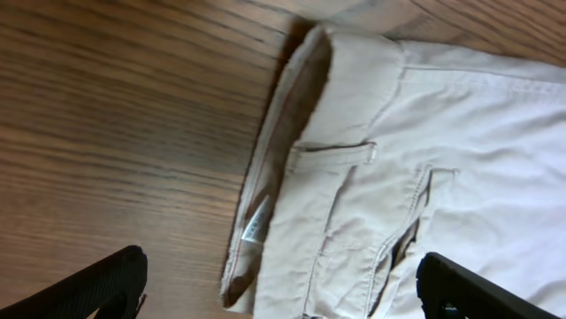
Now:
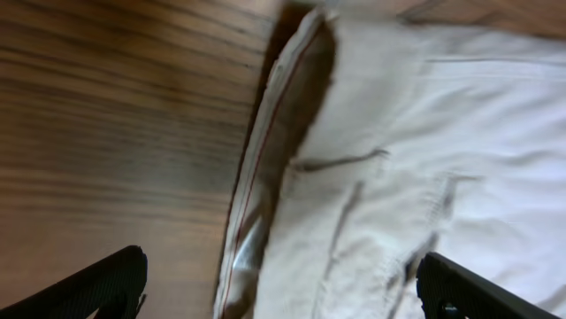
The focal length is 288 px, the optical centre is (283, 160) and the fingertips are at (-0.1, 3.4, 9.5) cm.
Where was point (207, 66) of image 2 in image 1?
[233, 67]
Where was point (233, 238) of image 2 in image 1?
[242, 216]
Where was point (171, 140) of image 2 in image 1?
[198, 126]
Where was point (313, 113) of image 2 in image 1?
[314, 105]
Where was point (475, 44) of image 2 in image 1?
[443, 57]
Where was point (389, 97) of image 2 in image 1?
[374, 96]
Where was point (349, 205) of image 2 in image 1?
[342, 188]
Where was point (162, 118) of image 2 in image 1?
[193, 108]
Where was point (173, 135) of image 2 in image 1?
[201, 122]
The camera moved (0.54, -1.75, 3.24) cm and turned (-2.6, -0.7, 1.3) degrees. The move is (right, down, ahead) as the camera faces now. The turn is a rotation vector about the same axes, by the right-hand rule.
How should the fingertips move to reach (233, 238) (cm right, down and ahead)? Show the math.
In image 1: (242, 216)
Lens distortion: small
With the camera's turn undone = (242, 216) rotated by (2.6, 0.7, -1.3) degrees = (247, 203)
Disparity in y = 203 - 238 = -35 px
Pixels from centre = 203 - 160 = 43 px
Depth = (focal length × move down - pixels from centre × move ahead) / disparity = (288 × (-1.75) - 43 × 3.24) / (-35) = (-504 - 139.32) / (-35) = -643.32 / (-35) = 18.4 cm
Right of the camera = (x - centre x) × depth / focal length = (233 - 283) × 18.4 / 288 = -3.2 cm
Down from the camera = (y - centre y) × depth / focal length = (238 - 160) × 18.4 / 288 = 5.0 cm
From the fingertips = (right, down, depth) - fingertips = (-3.2, 5.0, 18.4) - (-0.1, 3.4, 9.5) = (-3.1, 1.6, 8.9) cm
Between the fingers? no
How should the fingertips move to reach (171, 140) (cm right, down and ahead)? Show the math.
In image 1: (198, 126)
Lens distortion: small
With the camera's turn undone = (198, 126) rotated by (2.6, 0.7, -1.3) degrees = (200, 115)
Disparity in x = 200 - 171 = 29 px
Pixels from centre = 200 - 283 = -83 px
Depth = (focal length × move right - pixels from centre × move ahead) / disparity = (288 × 0.54 - (-83) × 3.24) / 29 = (155.52 - (-268.92)) / 29 = 424.44 / 29 = 14.6 cm
Right of the camera = (x - centre x) × depth / focal length = (171 - 283) × 14.6 / 288 = -5.7 cm
Down from the camera = (y - centre y) × depth / focal length = (140 - 160) × 14.6 / 288 = -1.0 cm
From the fingertips = (right, down, depth) - fingertips = (-5.7, -1.0, 14.6) - (-0.1, 3.4, 9.5) = (-5.6, -4.4, 5.1) cm
Between the fingers? no
